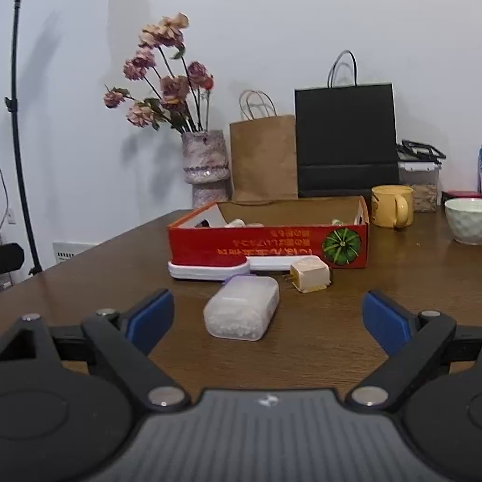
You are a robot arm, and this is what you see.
camera proximity the yellow mug vs the frosted white case: the frosted white case
camera proximity the cream plug adapter vs the red cardboard box: the cream plug adapter
the cream plug adapter width: 2.1 inches
